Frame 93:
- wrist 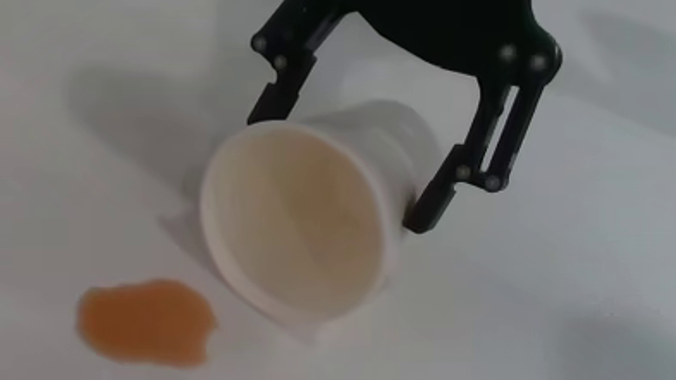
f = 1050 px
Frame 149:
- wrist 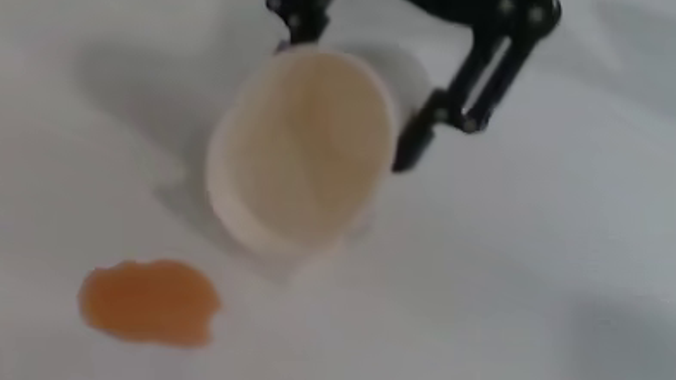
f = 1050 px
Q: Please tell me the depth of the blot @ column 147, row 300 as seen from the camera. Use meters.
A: 0.349 meters
